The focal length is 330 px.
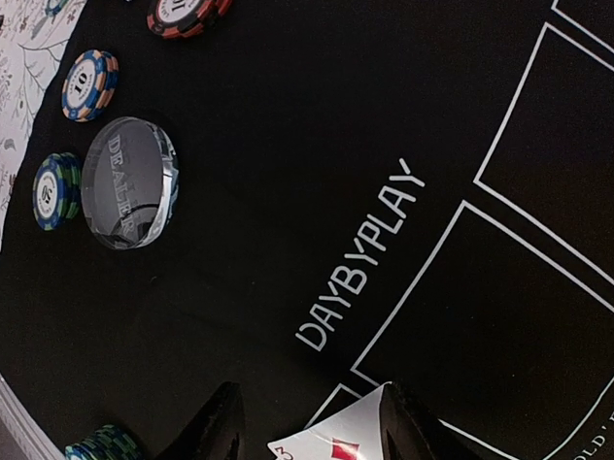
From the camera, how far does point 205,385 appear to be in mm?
129

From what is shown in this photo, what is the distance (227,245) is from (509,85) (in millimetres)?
115

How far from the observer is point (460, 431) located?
0.098m

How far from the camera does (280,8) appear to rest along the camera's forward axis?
11.0cm

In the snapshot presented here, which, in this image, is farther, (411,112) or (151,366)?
(151,366)

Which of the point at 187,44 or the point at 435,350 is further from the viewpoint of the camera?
the point at 187,44

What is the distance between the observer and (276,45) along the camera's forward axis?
11.2 cm

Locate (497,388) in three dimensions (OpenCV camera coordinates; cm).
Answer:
(6.7, 5.6, 9.4)

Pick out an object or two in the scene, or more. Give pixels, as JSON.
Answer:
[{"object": "clear dealer disc", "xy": [126, 195]}]

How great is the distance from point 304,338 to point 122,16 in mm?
188

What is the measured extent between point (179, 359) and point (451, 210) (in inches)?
4.94

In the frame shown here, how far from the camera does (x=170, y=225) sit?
13.0 centimetres

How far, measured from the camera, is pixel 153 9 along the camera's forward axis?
0.121 meters

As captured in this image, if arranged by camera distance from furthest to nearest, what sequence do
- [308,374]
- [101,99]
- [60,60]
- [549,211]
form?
[60,60]
[101,99]
[308,374]
[549,211]

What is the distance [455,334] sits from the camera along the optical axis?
0.322 ft

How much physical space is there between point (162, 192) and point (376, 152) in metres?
0.084

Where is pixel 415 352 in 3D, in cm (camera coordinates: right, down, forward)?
(3.6, 4.1, 10.3)

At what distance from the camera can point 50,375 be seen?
0.171 m
